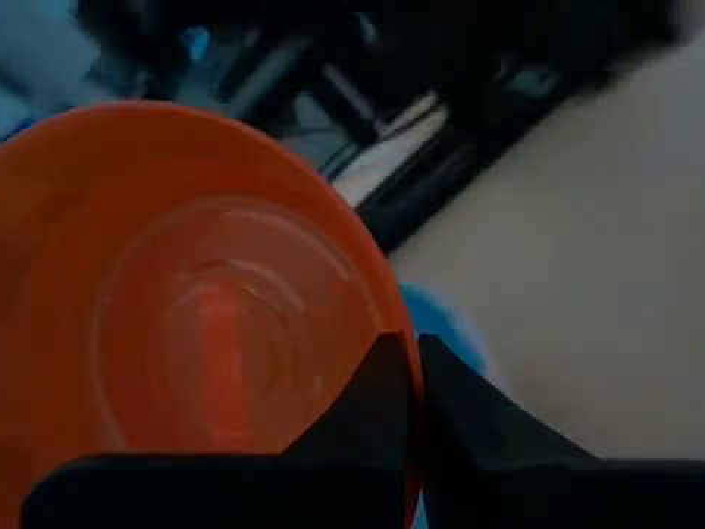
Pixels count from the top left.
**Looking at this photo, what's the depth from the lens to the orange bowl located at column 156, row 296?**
Roughly 14.7 centimetres from the viewpoint.

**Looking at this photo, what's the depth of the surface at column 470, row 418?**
Roughly 6.6 centimetres from the viewpoint.

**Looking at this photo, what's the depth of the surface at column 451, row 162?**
Roughly 42.3 centimetres from the viewpoint.

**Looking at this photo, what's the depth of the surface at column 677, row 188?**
Roughly 28.1 centimetres from the viewpoint.

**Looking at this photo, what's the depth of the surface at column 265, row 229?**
Roughly 13.6 centimetres from the viewpoint.

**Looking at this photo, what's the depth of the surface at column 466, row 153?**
Roughly 41.8 centimetres from the viewpoint.

